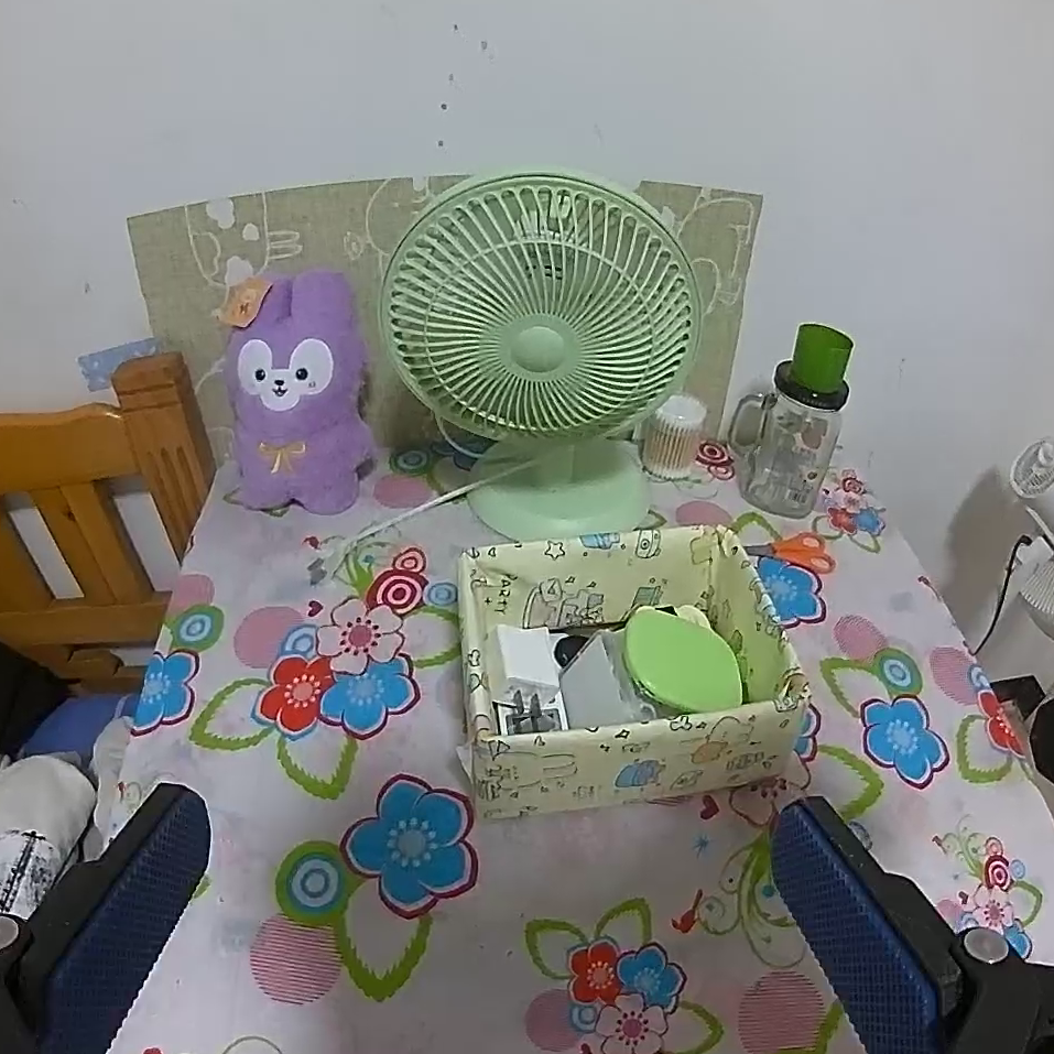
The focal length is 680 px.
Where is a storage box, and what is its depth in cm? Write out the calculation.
Pixel: (586, 580)
Endpoints: (618, 535), (645, 800)
Size in the image = √((645 − 618)² + (800 − 535)²) = 266 px
True size ≈ 17.6 cm
Depth = focal length × true size ÷ size in the image = 680 × 17.6 ÷ 266 = 45.0 cm
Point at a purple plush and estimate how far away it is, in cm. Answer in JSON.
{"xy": [292, 367], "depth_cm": 54.8}
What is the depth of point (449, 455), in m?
0.69
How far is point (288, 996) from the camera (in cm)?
33.1
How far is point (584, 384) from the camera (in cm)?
43.1
